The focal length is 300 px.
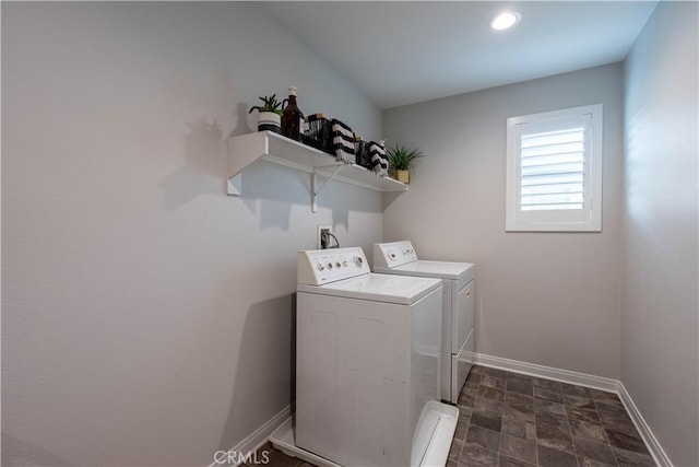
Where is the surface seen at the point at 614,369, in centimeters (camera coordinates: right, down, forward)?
(189, 96, 211)

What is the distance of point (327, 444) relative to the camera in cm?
144

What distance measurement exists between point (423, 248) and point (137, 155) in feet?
7.51

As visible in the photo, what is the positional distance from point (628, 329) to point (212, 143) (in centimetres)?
272

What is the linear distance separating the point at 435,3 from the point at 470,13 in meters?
0.22

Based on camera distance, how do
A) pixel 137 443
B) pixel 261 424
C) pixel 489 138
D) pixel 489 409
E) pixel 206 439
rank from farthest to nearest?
pixel 489 138
pixel 489 409
pixel 261 424
pixel 206 439
pixel 137 443

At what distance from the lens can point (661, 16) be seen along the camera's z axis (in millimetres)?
1495

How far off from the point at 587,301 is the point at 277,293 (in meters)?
2.22

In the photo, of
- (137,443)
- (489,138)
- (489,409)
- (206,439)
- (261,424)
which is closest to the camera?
(137,443)

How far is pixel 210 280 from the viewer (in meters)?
1.33

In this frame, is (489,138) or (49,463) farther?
(489,138)

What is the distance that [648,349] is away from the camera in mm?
1617

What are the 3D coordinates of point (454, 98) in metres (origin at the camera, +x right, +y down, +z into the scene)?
(0.94, -1.19, 2.63)

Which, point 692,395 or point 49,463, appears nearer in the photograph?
point 49,463

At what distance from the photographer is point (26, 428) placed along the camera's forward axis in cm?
83

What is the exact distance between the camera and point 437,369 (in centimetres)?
163

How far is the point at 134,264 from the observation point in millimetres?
1063

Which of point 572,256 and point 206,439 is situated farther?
point 572,256

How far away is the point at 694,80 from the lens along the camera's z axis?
1195mm

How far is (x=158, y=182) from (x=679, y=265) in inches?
86.9

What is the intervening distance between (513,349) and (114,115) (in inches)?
114

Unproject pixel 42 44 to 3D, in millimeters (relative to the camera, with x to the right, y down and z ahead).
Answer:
(-890, -547, 858)

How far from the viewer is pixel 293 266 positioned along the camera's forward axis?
179 cm
